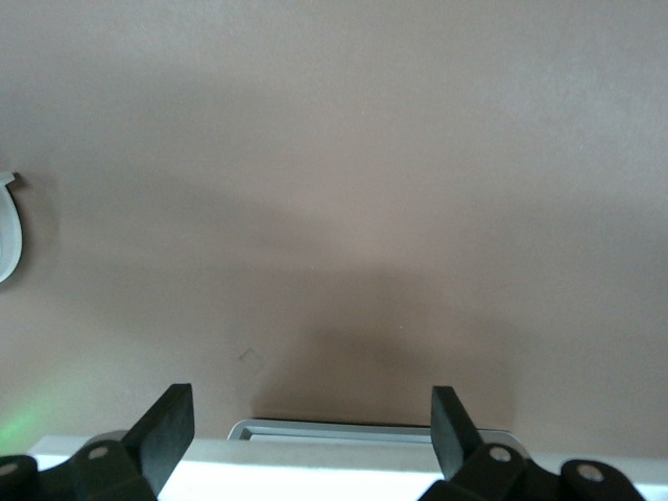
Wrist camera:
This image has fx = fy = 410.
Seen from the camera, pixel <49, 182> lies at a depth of 0.365 meters.
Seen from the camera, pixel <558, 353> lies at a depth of 0.357 meters.
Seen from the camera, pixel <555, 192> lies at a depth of 0.309 meters.
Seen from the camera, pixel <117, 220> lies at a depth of 0.370 meters.
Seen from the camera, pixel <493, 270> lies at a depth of 0.339 meters.
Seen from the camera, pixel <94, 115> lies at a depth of 0.337 meters.
